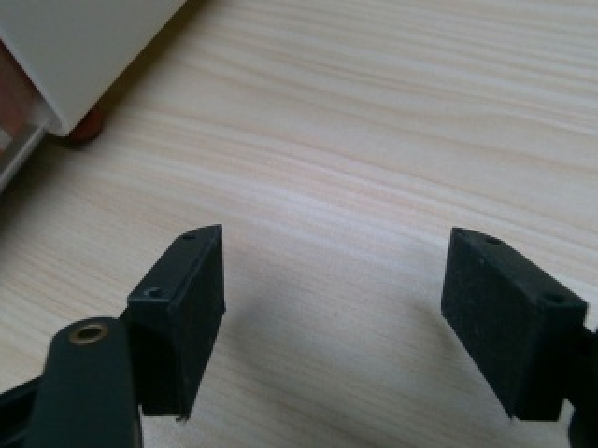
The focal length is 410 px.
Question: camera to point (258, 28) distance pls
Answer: 17.6cm.

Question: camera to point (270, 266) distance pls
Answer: 12.0cm.

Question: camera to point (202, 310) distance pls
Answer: 7.6cm.

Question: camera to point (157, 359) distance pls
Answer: 6.4cm.

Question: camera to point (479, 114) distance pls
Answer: 14.8cm.

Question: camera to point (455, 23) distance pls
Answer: 17.5cm.

